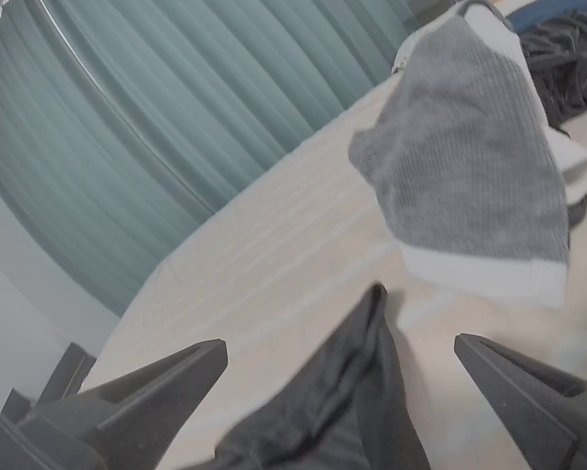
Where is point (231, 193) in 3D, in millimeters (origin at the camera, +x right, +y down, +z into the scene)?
(-387, -248, 1534)

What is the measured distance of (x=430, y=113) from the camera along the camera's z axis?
133 mm

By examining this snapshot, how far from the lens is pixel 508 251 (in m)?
0.106

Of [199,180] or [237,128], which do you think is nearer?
[237,128]

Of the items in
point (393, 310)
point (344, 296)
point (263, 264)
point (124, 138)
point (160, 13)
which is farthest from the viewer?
point (124, 138)

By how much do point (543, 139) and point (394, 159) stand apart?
9.8cm

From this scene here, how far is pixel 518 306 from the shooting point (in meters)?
0.100

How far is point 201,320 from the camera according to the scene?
0.385 meters

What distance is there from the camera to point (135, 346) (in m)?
0.563

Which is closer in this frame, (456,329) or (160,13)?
(456,329)

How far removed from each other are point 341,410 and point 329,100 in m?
1.390

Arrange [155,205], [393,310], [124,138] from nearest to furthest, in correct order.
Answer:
[393,310] < [124,138] < [155,205]

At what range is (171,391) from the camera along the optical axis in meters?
0.066

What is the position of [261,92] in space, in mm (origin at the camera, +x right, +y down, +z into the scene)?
(-192, -753, 1227)

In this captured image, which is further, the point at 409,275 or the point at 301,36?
the point at 301,36

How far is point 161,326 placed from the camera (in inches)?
20.42

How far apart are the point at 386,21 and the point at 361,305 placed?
1.515 meters

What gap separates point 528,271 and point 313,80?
137.1 cm

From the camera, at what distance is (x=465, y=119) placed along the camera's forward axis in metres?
0.110

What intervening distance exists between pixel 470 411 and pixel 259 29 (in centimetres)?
151.5

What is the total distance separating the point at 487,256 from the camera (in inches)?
4.57

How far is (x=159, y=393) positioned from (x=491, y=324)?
150mm

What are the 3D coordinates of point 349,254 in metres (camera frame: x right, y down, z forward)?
(0.055, 0.020, 0.244)
